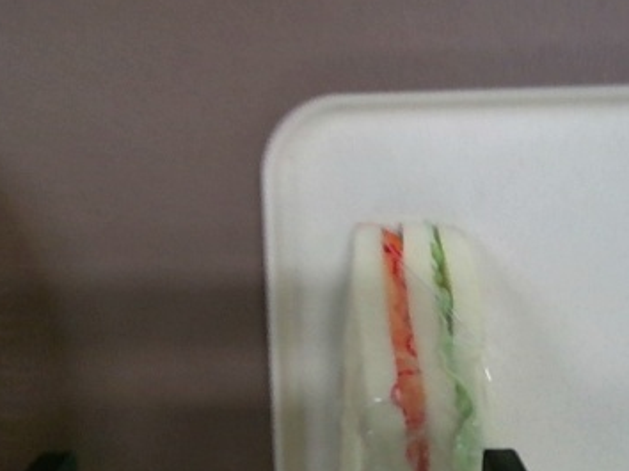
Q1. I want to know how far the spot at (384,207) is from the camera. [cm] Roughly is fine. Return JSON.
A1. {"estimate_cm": 31}

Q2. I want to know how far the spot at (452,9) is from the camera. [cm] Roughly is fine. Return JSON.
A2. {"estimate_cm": 29}

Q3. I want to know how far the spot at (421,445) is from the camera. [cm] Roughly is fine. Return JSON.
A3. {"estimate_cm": 27}

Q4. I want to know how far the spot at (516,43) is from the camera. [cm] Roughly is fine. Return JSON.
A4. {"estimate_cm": 29}

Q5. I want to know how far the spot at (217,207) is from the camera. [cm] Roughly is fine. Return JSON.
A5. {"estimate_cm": 32}

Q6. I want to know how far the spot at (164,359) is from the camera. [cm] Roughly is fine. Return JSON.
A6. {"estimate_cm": 33}

